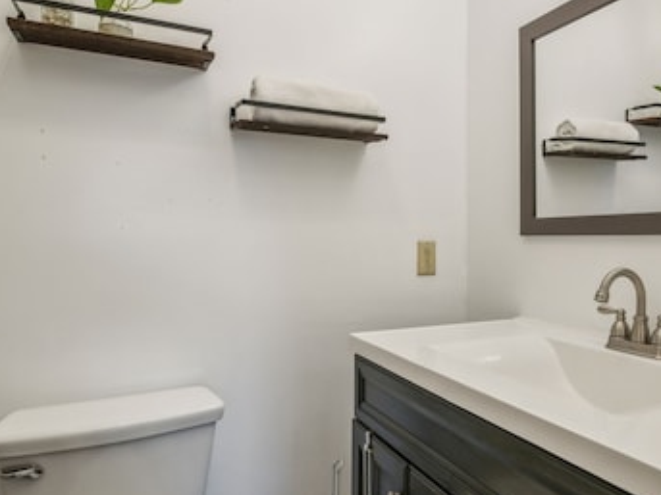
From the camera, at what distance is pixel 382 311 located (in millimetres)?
1742

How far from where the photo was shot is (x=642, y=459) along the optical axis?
0.54 m

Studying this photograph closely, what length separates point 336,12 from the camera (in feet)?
5.48

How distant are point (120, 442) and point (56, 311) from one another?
1.25 feet

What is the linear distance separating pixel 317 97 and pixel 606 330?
38.3 inches

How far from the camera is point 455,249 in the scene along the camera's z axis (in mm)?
1836

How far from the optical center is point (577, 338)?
49.2 inches

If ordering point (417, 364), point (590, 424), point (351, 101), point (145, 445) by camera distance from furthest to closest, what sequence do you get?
1. point (351, 101)
2. point (145, 445)
3. point (417, 364)
4. point (590, 424)

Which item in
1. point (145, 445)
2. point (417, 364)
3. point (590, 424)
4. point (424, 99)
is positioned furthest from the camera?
point (424, 99)

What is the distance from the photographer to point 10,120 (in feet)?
4.55

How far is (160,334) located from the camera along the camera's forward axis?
4.92ft

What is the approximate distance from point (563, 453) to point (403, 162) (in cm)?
123

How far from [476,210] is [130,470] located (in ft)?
4.10

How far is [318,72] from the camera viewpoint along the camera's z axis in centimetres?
165

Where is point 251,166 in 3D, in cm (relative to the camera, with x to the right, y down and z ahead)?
(-21, -23, 158)

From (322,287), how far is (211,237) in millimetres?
362

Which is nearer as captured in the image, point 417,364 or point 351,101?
point 417,364

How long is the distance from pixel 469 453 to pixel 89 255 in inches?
41.6

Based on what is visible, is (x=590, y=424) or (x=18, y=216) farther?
(x=18, y=216)

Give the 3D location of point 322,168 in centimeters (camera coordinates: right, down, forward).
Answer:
(-1, -24, 165)

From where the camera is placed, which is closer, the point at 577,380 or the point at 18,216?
the point at 577,380

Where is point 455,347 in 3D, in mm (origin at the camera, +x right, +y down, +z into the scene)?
(303, 238, 1231)

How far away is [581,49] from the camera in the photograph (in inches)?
52.3
